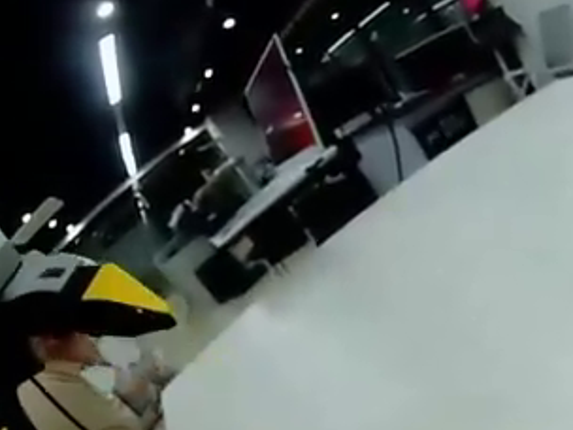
Pixel (500,364) closer than pixel (351,168)? Write 1 for yes and 0 for no. -> 1
how much further is pixel (425,134) than pixel (244,361) from the cam
In inches, please. -> 64.8 in
What's the depth to pixel (104,249) in inches? -> 167.4 in
In terms of depth, which comes first from the camera: pixel (266,110) or pixel (293,330)? -> Pixel (293,330)
